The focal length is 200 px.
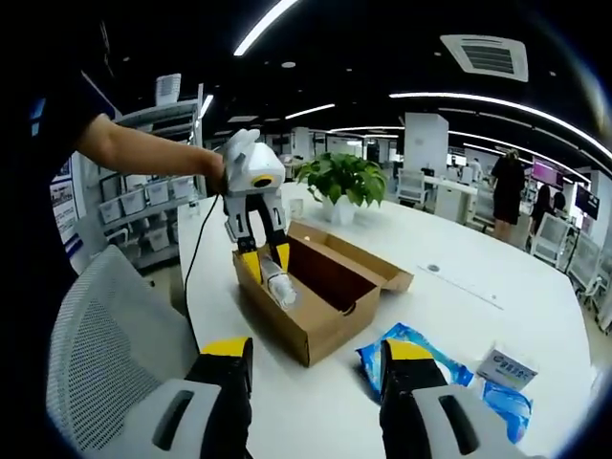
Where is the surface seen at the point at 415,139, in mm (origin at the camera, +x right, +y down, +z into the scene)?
(2728, -2918, 4495)

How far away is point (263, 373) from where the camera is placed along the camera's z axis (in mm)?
261

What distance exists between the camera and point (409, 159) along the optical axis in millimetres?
4762

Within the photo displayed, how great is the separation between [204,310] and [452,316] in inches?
21.38

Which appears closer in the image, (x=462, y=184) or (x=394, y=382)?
(x=394, y=382)

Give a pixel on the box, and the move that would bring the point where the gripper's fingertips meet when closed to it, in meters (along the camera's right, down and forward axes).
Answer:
(319,325), offset (-0.006, 0.048, 0.121)

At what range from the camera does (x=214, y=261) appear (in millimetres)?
568

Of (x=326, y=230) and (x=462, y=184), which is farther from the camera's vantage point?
(x=462, y=184)

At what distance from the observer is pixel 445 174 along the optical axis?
14.295ft

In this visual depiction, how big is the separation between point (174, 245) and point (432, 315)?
2.63 metres

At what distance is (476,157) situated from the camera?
4.28 m

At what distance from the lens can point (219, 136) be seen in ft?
16.88

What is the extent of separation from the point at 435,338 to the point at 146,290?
1.748 ft

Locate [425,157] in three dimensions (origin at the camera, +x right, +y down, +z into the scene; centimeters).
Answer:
(295.1, -238.9, 451.6)

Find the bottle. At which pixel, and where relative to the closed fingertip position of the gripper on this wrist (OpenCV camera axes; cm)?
(280, 287), offset (-5.3, -0.6, 10.8)

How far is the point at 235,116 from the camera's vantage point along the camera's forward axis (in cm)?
464.7

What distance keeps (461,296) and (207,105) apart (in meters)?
4.97

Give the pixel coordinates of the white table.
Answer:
(449, 287)

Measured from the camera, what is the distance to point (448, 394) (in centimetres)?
4.5

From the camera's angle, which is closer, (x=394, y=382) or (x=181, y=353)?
(x=394, y=382)

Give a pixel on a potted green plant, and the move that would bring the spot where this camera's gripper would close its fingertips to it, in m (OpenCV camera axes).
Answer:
(342, 183), offset (0.091, -0.290, 0.603)
